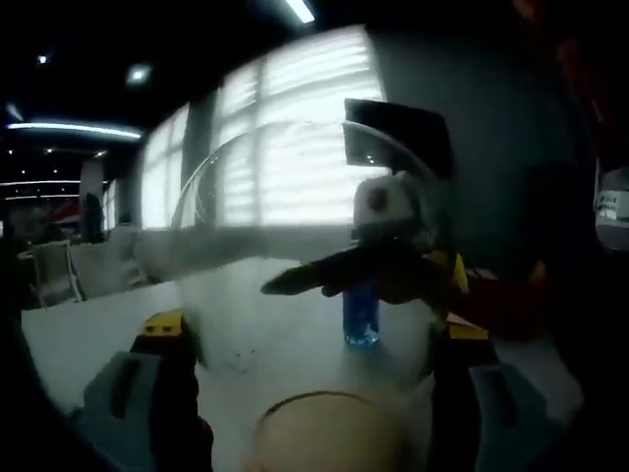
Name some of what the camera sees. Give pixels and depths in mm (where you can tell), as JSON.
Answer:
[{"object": "cover", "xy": [295, 197]}, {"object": "white tabletop", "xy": [88, 334]}, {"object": "Mizone", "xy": [361, 315], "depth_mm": 337}]

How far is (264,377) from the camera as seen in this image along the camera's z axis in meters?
0.270

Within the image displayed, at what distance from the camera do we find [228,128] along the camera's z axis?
5.607 feet

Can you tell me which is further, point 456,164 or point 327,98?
point 327,98

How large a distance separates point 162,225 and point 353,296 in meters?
2.996

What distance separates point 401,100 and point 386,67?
12.87 inches

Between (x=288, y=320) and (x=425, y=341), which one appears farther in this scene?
(x=288, y=320)

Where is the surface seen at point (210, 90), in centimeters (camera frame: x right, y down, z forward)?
(-128.8, -164.6, 179.3)

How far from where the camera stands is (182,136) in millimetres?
2018

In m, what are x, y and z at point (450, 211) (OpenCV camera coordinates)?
(0.735, -0.105, 1.002)

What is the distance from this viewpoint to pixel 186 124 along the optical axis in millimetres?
1979

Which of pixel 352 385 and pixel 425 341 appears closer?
pixel 352 385

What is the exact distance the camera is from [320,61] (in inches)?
51.20

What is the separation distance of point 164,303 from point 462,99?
1.776 metres

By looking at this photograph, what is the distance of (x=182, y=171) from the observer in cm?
203.9

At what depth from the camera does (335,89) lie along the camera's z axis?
129.3cm

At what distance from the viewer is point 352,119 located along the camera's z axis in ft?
2.831

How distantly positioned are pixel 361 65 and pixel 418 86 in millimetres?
476
